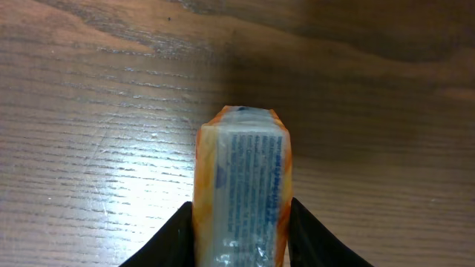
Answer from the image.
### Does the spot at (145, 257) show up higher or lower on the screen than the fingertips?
Lower.

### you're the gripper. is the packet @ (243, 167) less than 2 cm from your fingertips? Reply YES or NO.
NO.

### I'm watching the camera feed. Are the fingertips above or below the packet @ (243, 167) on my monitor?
Below.

